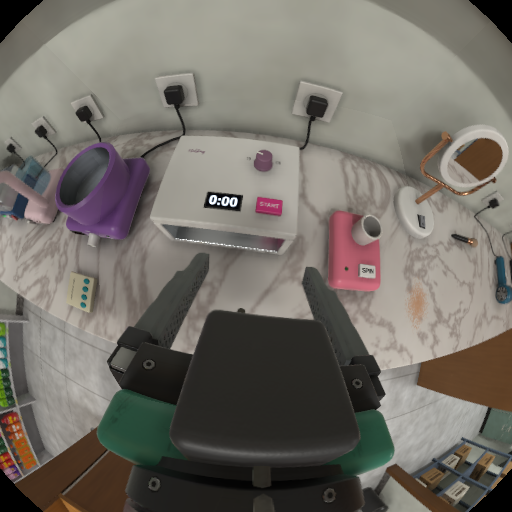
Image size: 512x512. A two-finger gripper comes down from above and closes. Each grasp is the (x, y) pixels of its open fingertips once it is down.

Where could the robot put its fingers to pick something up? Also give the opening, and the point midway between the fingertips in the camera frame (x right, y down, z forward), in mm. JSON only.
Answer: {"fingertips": [[77, 311], [86, 271]], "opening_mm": 87, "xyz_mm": [-355, 72, 296]}

